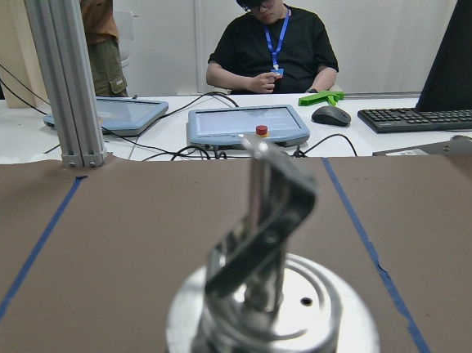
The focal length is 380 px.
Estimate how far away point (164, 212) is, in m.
0.514
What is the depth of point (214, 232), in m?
0.476
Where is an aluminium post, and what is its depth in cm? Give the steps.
Position in the image: (65, 82)
Edges: (46, 87), (92, 76)
Size in pixels = √((92 - 46)² + (87 - 76)²) = 47 px
Physical size ≈ 6.7 cm
Distance from the camera = focal length × physical size / size in pixels = 380 × 6.7 / 47 = 54.2 cm
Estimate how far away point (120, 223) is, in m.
0.495
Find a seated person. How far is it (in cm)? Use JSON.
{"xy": [273, 42], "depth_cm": 171.9}
